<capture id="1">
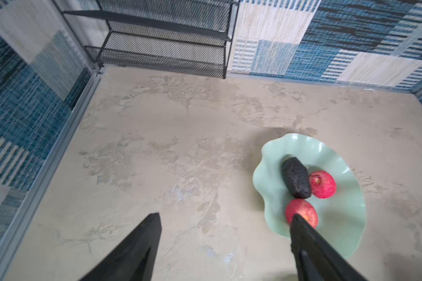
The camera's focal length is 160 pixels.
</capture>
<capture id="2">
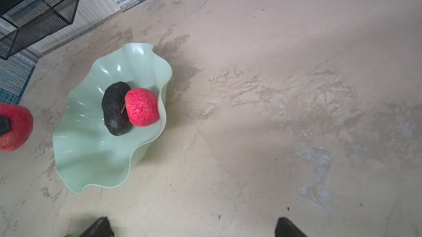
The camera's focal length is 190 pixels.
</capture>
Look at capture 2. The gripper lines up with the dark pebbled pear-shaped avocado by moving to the left.
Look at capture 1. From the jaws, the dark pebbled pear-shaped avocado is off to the right as seen in the photo.
